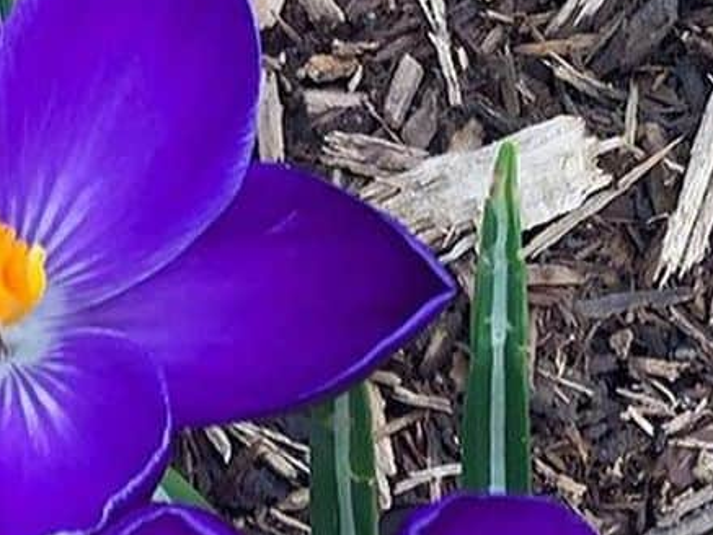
Question: Tell me the distance from the viewpoint to the green leaf blade at pixel (496, 343). I need it in metres.
Answer: 0.24 meters

